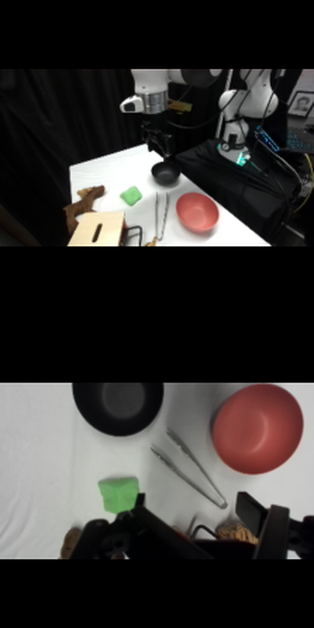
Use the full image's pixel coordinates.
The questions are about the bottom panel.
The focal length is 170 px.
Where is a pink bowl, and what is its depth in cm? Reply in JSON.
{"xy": [258, 428], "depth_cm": 38.4}
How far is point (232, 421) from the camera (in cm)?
38.1
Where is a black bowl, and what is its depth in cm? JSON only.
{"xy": [118, 405], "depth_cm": 38.6}
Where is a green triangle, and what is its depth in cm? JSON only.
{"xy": [118, 494], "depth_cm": 38.8}
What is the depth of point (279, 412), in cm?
35.4
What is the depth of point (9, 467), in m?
0.42
